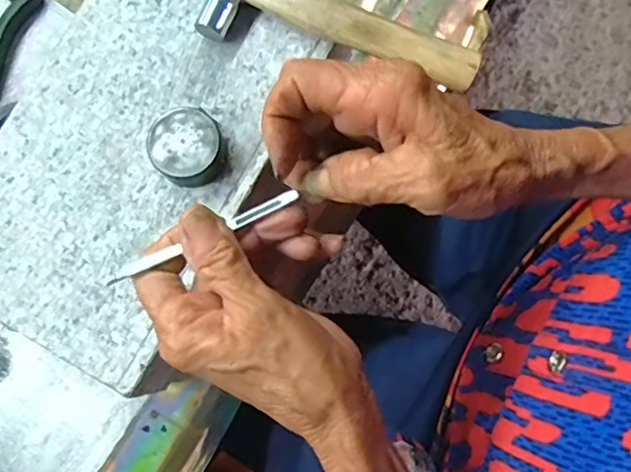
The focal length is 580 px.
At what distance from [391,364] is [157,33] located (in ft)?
0.918

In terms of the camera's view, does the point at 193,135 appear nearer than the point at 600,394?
No

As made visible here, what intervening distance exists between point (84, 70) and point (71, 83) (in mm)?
10

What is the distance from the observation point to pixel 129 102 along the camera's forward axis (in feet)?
1.066

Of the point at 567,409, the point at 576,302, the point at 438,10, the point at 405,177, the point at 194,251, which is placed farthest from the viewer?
the point at 438,10

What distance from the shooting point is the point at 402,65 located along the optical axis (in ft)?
0.712

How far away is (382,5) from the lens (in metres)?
0.414

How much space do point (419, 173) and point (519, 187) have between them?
0.046 meters

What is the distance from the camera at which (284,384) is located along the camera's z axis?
0.227 meters

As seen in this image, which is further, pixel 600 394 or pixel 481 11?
pixel 481 11

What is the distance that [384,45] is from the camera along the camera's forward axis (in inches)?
12.25

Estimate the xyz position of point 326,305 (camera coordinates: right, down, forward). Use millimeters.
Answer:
(10, 60, 498)

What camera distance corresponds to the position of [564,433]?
0.259 m

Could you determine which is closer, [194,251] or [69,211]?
[194,251]

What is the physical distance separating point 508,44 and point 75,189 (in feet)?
2.800

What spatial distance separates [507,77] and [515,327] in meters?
0.730

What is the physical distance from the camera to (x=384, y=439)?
252mm

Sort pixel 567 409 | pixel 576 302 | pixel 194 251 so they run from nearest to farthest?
pixel 194 251, pixel 567 409, pixel 576 302

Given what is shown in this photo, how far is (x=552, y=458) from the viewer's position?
257mm

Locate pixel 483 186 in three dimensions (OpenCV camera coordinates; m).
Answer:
(0.065, -0.019, 0.223)

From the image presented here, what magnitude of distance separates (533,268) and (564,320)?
92 millimetres

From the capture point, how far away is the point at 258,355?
8.96 inches

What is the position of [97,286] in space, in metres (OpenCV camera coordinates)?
(-0.116, 0.027, 0.308)
